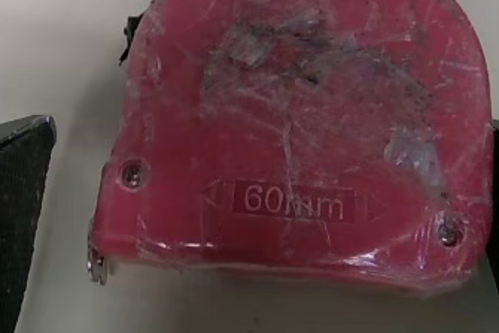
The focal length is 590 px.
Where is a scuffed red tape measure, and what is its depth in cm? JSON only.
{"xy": [307, 127], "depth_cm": 8.2}
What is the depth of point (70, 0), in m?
0.115
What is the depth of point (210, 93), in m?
0.085
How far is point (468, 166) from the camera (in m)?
0.080
